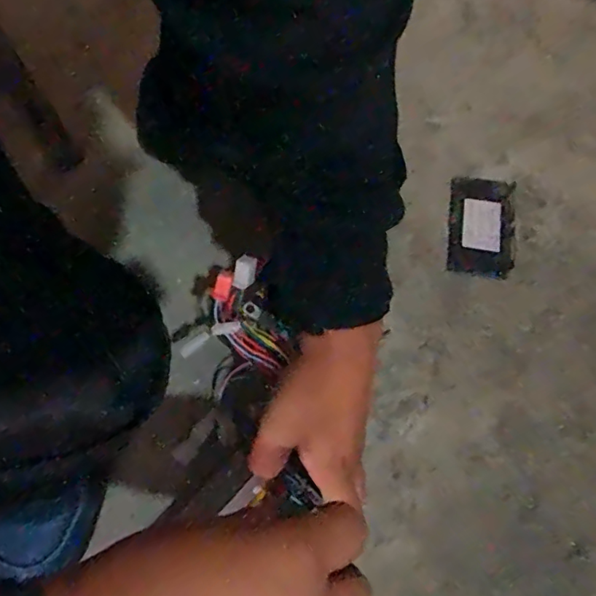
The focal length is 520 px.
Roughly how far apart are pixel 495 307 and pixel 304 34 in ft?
1.135

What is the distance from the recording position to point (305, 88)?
0.333 m

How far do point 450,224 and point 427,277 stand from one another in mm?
66

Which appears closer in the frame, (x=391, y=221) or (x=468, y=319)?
(x=391, y=221)

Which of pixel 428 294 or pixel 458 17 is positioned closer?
pixel 428 294

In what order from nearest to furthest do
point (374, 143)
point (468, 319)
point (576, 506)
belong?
point (374, 143) → point (576, 506) → point (468, 319)

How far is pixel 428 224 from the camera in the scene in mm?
562

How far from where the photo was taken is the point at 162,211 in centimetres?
52.3

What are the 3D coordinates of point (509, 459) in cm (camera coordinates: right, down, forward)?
(19.5, 14.9, 47.7)

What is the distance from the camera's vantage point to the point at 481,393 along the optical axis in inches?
19.81

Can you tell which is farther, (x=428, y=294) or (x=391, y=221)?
(x=428, y=294)

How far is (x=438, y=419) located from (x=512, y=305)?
15.0 centimetres

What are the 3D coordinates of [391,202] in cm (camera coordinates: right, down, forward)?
(6.0, -6.1, 33.1)

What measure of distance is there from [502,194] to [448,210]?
6.7 cm

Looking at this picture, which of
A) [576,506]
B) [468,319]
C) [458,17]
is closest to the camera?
[576,506]

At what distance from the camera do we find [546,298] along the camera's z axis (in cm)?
54.7

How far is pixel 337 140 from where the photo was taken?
13.22 inches

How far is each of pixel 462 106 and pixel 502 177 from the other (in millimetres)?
115

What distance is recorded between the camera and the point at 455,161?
1.951ft

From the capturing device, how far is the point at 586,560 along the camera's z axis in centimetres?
44.5

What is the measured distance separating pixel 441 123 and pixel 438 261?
19.0 centimetres

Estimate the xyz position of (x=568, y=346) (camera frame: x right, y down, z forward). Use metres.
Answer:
(0.277, 0.050, 0.528)

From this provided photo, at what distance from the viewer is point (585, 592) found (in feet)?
1.426
